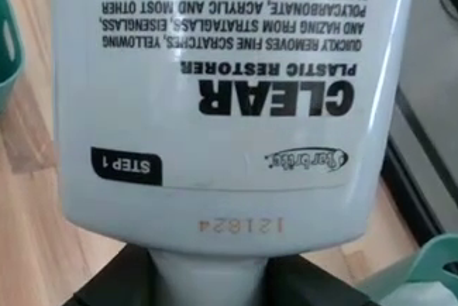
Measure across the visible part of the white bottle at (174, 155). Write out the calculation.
True size ≈ 6.0 cm
Edge pixels: (61, 155), (382, 155)
Size in pixels = 382 - 61 = 321 px
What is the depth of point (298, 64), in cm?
7.2
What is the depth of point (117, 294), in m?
0.077
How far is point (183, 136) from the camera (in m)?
0.075
